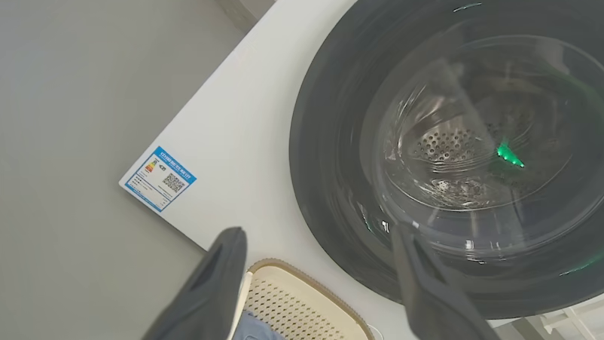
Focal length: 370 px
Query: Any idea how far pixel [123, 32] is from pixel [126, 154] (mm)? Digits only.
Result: 319
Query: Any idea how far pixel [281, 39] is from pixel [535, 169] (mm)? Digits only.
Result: 355
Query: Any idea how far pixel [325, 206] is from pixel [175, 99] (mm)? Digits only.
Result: 461
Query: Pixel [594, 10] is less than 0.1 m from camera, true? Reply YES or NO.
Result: NO
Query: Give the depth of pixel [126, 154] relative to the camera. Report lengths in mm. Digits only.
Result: 628
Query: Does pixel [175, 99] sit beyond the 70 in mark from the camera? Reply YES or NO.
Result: NO
